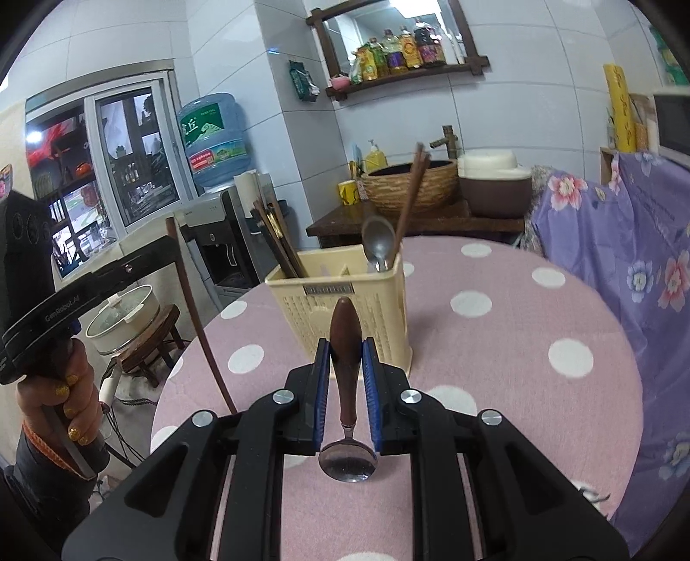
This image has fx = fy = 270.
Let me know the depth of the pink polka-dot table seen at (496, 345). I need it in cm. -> 30.5 centimeters.
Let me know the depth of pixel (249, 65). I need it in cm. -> 78.4 centimeters.
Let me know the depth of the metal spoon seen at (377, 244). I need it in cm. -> 27.2 centimeters.
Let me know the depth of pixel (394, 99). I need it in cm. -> 99.9 centimeters.
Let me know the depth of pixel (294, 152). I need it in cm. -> 94.4 centimeters.
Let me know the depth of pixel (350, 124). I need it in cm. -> 115.8 centimeters.
